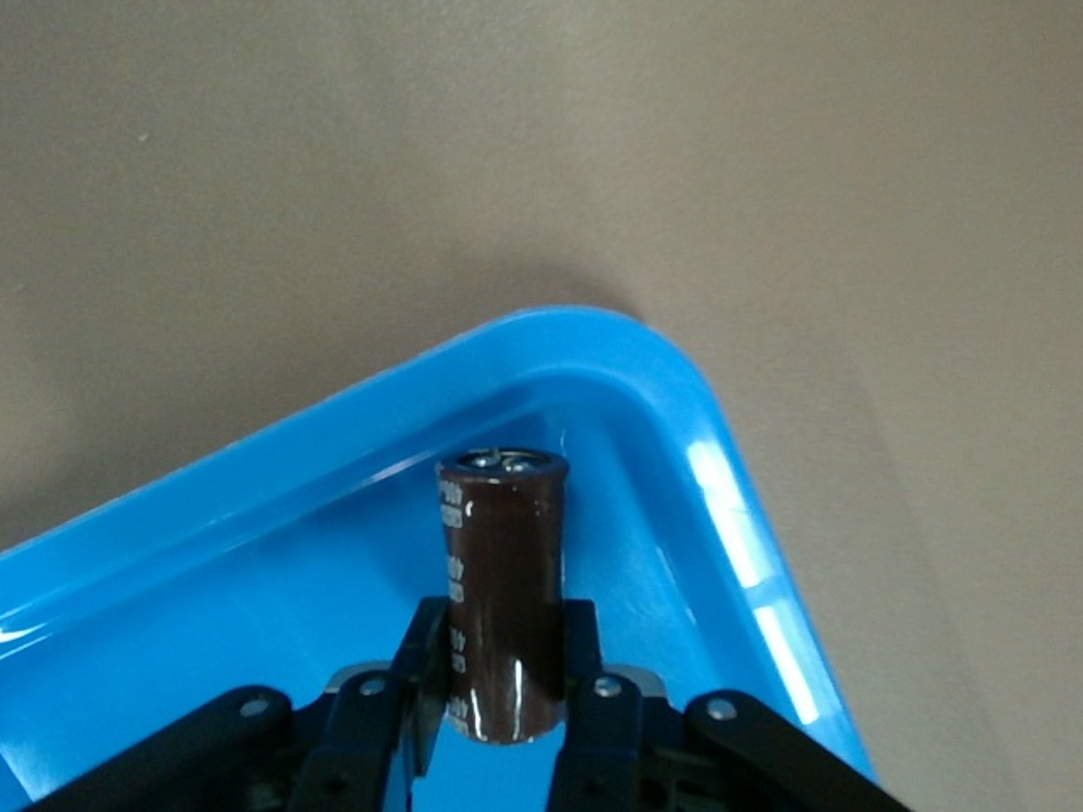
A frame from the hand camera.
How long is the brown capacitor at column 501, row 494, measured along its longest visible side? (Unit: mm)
65 mm
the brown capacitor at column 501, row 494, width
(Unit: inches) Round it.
1 in
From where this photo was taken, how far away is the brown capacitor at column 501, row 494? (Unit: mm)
137 mm
